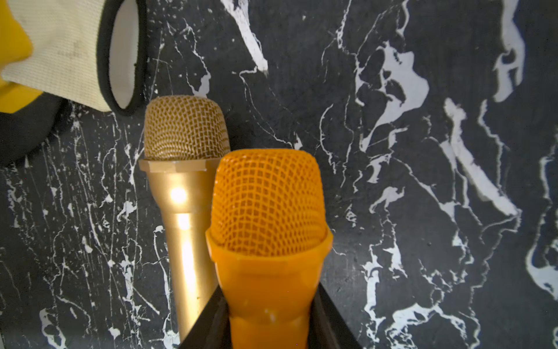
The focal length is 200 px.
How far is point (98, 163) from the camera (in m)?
0.153
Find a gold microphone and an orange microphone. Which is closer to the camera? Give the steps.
Gold microphone: pixel (184, 136), depth ~ 9.3 cm
Orange microphone: pixel (268, 234), depth ~ 6.7 cm
Compare the depths: 6.7 < 9.3
Closer to the camera: orange microphone
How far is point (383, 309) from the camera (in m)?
0.133
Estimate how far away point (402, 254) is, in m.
0.126
